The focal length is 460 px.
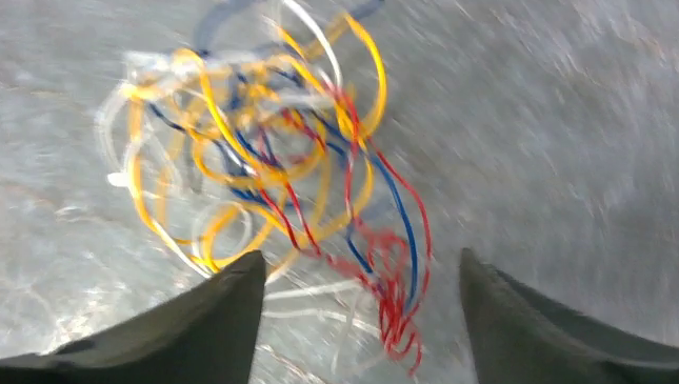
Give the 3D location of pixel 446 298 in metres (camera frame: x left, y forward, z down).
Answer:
(-0.045, 0.188, 0.045)

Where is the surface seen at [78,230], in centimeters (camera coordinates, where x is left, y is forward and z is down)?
(12.5, 22.5, 1.9)

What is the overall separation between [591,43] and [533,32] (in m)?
0.022

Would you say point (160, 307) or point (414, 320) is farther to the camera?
point (414, 320)

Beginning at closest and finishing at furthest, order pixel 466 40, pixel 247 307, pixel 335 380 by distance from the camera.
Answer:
pixel 247 307, pixel 466 40, pixel 335 380

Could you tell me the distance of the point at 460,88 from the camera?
179mm

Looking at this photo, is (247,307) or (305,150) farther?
(305,150)

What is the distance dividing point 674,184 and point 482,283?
0.345ft

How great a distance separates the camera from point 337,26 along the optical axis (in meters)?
0.188

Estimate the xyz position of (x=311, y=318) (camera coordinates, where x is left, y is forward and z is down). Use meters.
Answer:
(0.012, 0.202, 0.056)

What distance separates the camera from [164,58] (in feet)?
0.677

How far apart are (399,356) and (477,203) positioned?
0.074 m

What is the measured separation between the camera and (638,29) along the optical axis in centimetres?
16.3

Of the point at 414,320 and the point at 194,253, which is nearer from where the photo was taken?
the point at 414,320

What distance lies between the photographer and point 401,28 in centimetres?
18.2

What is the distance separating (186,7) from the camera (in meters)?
0.202

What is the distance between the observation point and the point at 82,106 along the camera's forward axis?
218mm

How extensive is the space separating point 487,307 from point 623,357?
0.049 m

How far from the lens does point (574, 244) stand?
6.88 inches

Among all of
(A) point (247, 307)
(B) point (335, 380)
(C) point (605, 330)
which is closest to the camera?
(C) point (605, 330)

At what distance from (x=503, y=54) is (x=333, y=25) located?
6.9 centimetres

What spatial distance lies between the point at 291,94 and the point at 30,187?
0.140 m

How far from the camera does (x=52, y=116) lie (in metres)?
0.222
